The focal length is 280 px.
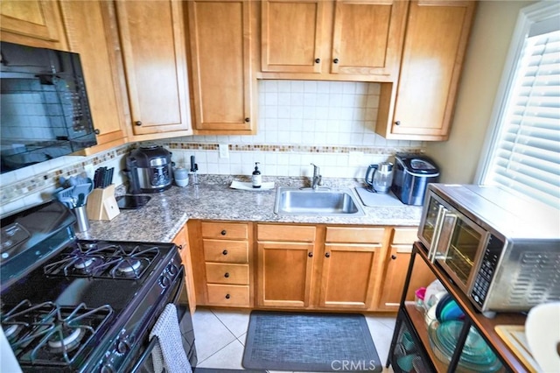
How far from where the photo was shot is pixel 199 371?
1.67 metres

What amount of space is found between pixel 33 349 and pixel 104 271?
1.27 feet

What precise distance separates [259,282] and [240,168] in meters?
0.91

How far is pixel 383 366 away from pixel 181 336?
1260 mm

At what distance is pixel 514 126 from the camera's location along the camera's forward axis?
1.42 metres

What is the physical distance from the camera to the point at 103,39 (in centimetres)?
142

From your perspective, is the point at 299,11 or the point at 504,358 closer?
the point at 504,358

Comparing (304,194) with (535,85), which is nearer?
(535,85)

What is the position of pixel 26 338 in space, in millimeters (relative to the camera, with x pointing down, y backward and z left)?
(445, -811, 743)

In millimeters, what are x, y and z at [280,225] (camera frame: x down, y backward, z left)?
(249, -1770, -3)

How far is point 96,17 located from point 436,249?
196 cm

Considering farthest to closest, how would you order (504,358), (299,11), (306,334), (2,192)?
(306,334) > (299,11) > (2,192) > (504,358)

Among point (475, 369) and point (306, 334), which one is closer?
point (475, 369)

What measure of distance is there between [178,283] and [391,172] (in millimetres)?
1630

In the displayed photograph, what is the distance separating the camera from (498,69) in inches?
59.2

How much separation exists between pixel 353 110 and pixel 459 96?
69 cm

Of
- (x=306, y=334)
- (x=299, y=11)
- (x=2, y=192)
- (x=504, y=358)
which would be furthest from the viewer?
(x=306, y=334)

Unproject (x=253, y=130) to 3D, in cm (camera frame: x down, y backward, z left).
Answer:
(-38, -190, 18)

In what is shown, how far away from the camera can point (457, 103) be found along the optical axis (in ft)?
5.90

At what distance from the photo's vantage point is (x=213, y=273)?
192cm

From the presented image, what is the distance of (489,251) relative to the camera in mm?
910

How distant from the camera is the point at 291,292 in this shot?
1.96 meters

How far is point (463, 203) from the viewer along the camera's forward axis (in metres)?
1.07
